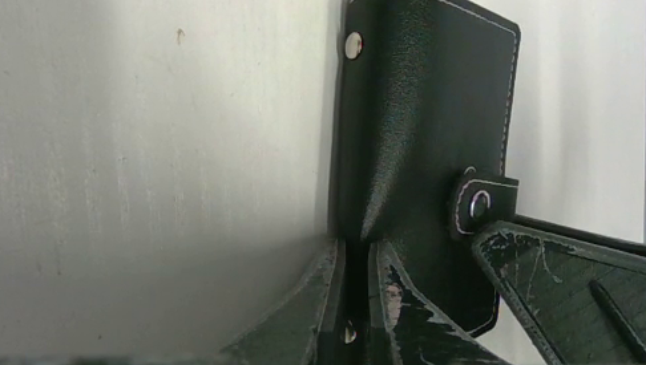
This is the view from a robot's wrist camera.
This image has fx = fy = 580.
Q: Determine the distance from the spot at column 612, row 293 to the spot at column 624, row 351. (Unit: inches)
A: 0.7 inches
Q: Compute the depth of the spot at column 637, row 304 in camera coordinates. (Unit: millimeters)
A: 159 millimeters
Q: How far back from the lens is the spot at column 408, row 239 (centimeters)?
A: 15.3 centimeters
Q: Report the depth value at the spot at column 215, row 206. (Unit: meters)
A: 0.124 meters
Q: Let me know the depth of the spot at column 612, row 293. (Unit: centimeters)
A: 16.1 centimeters
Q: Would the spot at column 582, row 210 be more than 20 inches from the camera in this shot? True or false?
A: false
